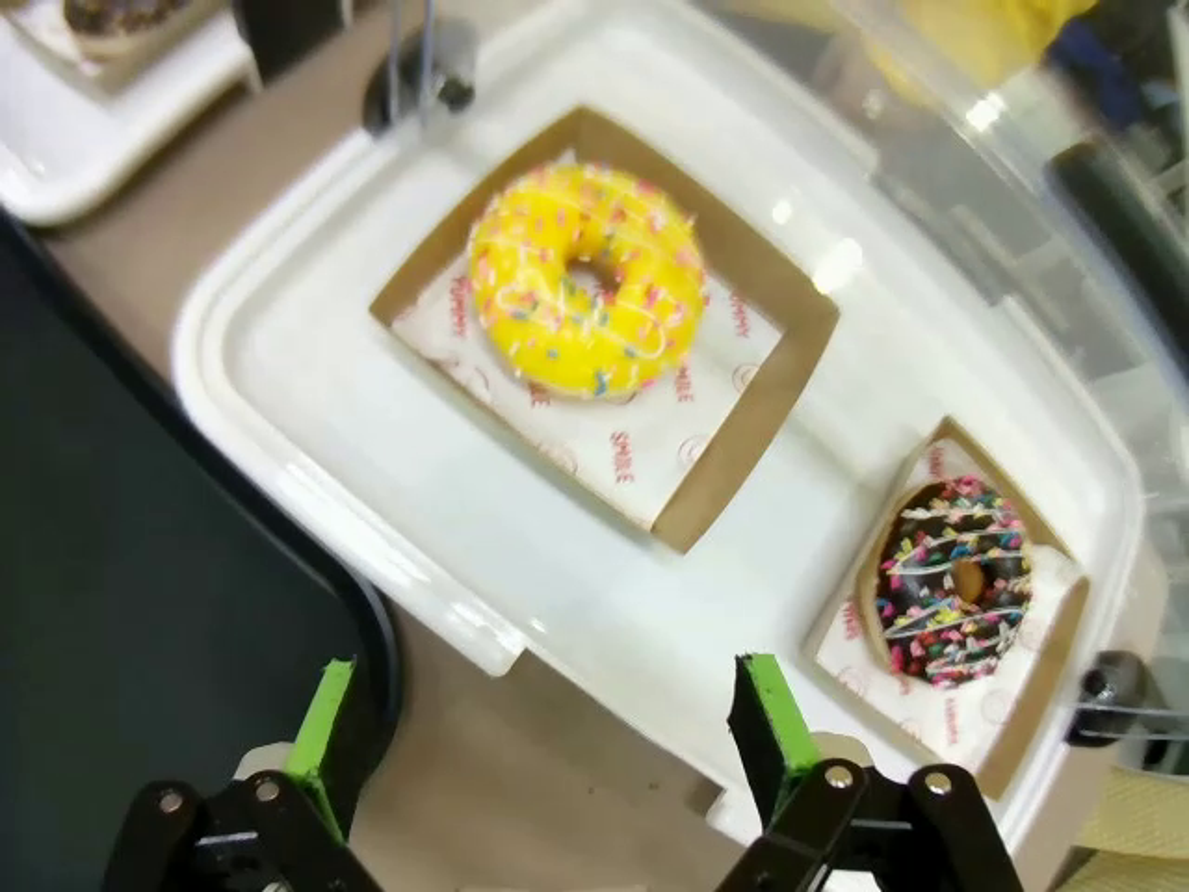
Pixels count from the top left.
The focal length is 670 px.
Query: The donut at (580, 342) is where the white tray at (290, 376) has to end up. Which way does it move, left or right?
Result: Right.
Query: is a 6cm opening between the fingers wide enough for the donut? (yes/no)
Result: No.
